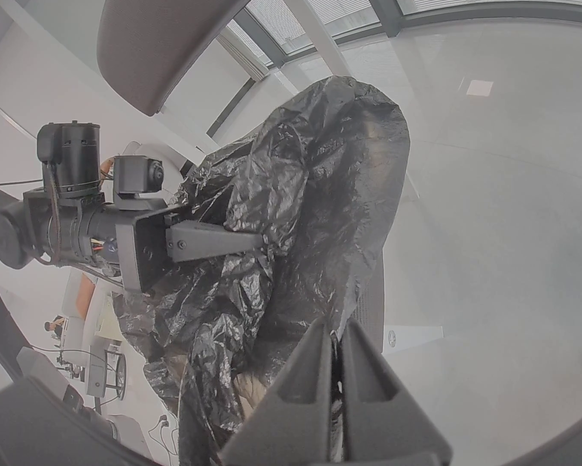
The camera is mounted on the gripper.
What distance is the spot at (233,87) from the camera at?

2262 mm

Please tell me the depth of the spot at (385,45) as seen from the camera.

923 mm

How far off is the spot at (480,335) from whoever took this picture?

345 mm

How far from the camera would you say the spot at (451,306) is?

410 mm

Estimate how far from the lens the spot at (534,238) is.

306 mm

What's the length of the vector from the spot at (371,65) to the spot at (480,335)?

1277 mm

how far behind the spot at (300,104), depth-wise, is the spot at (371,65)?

794 mm

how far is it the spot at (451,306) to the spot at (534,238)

246 mm

